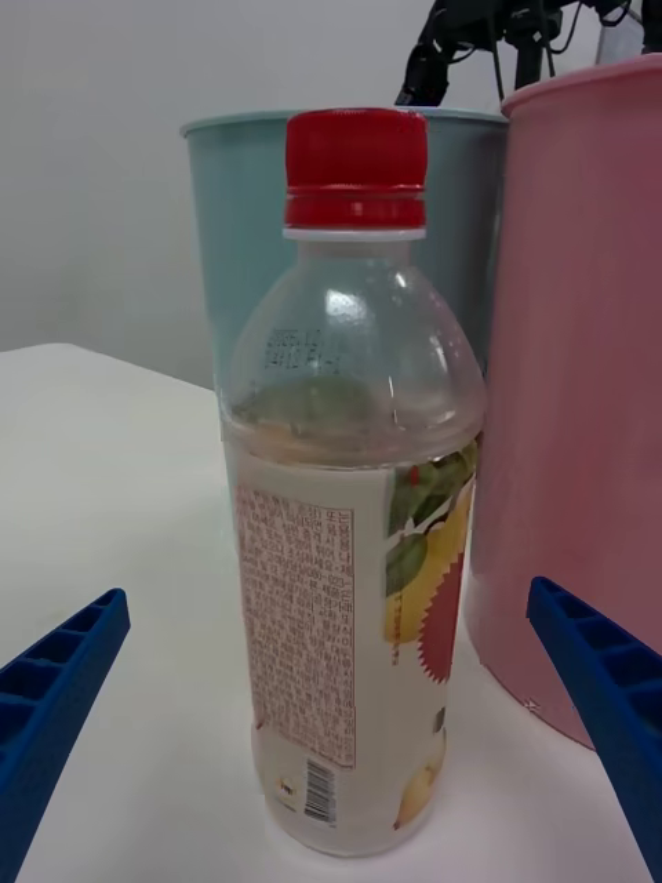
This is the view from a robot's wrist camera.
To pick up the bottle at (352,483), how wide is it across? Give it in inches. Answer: It measures about 2.4in.
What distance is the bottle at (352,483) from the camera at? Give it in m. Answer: Close to 0.114m.
